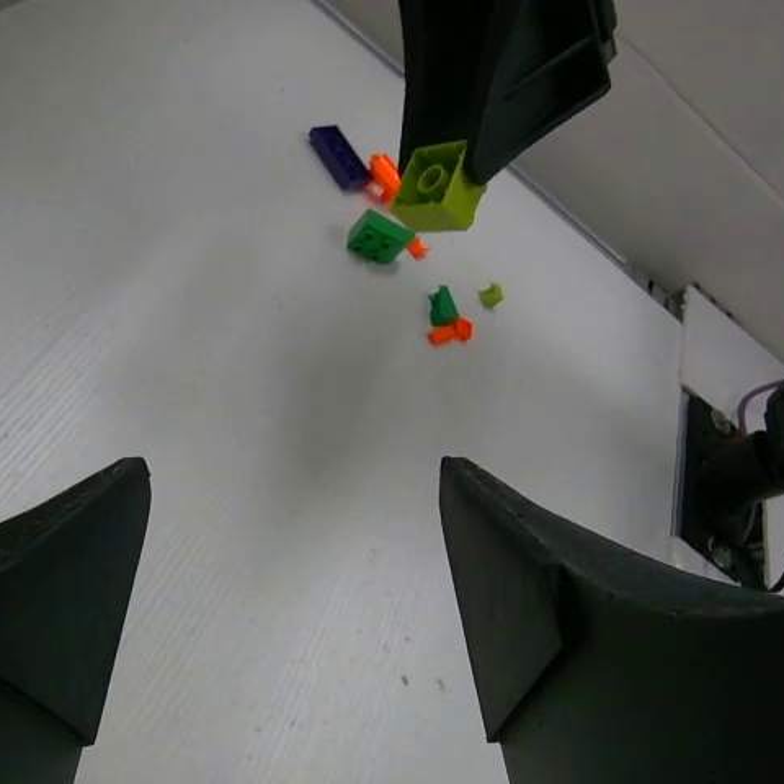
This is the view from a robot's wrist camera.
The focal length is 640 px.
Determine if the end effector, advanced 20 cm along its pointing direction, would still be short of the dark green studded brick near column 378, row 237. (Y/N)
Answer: Y.
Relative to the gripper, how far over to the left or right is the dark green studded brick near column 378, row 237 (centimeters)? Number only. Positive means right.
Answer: 5.8
